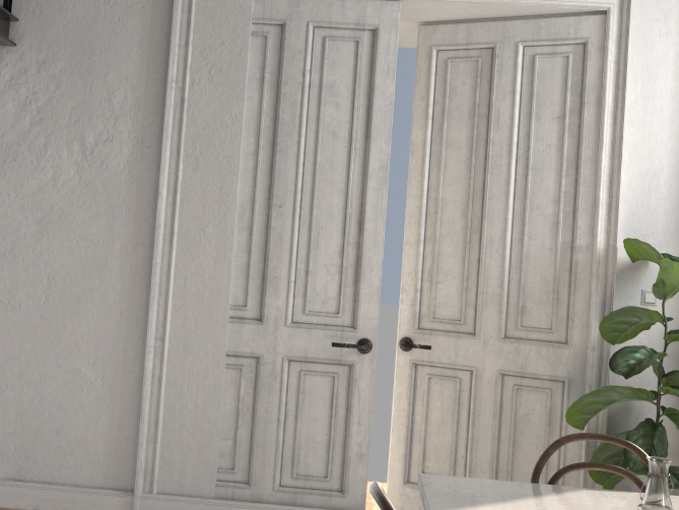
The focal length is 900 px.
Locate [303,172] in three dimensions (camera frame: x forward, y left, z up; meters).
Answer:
(4.76, 0.19, 0.44)

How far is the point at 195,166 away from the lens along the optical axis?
15.6ft

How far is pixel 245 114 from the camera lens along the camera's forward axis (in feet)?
15.7

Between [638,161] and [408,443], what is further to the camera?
[408,443]

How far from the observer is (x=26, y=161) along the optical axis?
477cm

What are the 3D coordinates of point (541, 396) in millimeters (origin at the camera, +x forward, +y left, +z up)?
(4778, -1057, -741)

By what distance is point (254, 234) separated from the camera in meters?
4.75

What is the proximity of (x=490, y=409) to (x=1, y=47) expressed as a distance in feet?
10.8

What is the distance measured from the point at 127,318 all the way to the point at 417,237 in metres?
1.66

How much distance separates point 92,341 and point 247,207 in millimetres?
1082

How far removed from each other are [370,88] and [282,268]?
1061mm

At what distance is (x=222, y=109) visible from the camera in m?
4.75

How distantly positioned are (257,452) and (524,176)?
6.70ft

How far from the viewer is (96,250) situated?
475 cm

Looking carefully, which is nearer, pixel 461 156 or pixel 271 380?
pixel 271 380

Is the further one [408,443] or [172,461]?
[408,443]

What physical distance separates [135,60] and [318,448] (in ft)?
7.46

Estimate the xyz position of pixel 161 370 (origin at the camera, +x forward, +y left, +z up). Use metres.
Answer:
(4.71, 0.93, -0.60)

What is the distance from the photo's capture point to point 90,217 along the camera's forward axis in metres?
4.75

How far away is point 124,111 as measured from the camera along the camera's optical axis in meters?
4.76

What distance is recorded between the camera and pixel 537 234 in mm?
4827
